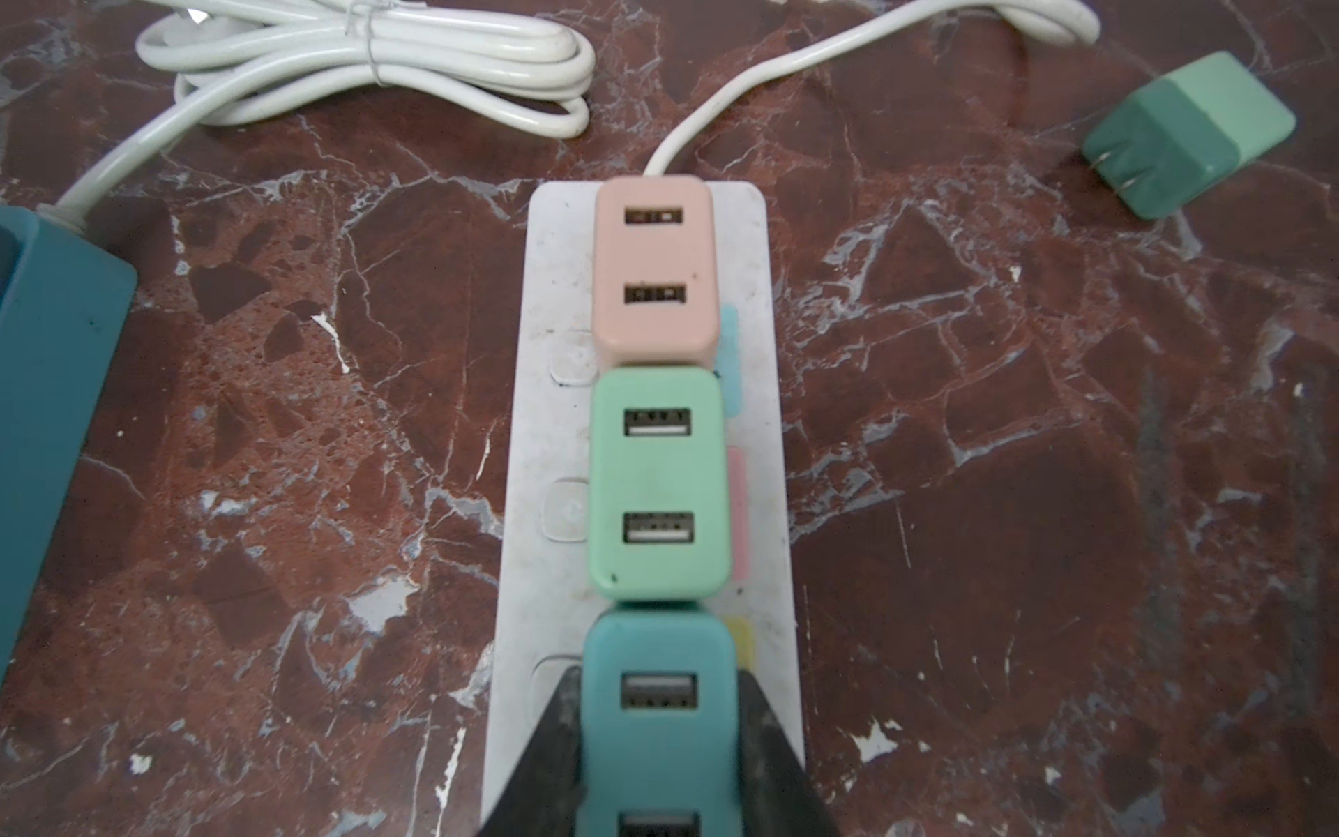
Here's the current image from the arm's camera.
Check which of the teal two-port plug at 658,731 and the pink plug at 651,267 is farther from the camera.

pink plug

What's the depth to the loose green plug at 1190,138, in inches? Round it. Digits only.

7

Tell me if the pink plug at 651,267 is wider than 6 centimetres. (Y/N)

N

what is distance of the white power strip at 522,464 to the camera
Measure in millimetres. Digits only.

133

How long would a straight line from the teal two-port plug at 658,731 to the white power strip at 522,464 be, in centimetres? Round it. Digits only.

8

